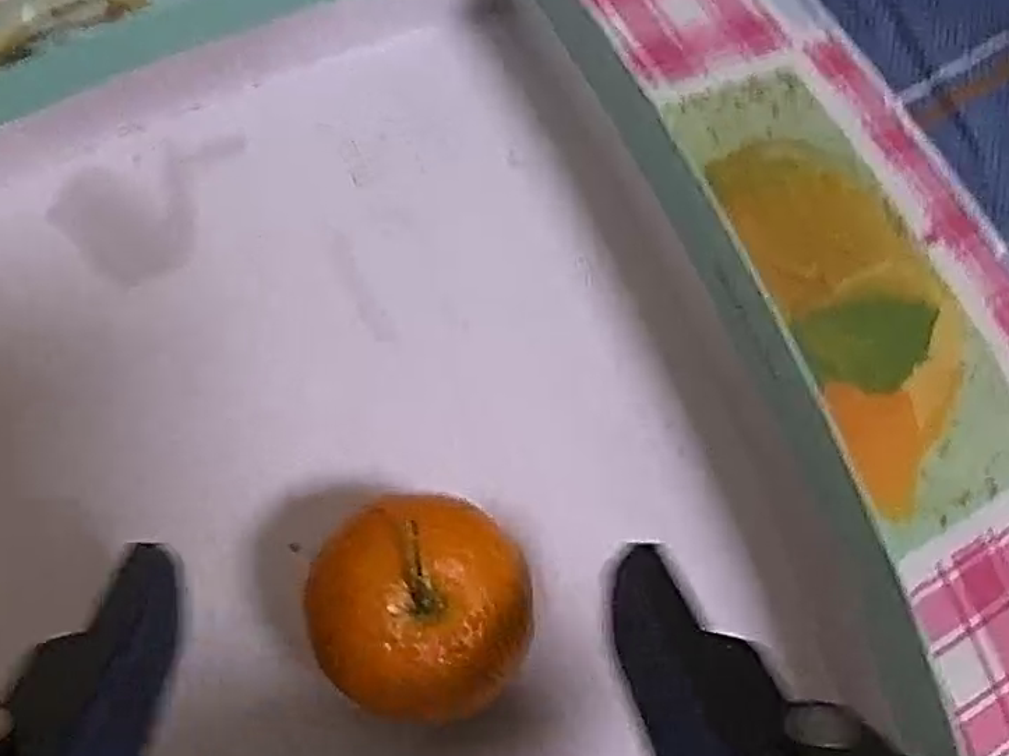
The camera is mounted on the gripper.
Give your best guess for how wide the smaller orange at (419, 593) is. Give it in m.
Roughly 0.035 m.
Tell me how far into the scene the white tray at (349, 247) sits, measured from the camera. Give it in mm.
About 183 mm from the camera.
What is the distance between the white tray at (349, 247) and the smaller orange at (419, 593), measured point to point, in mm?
85 mm or so.
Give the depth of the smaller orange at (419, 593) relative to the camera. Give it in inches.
I'd say 4.8 in.
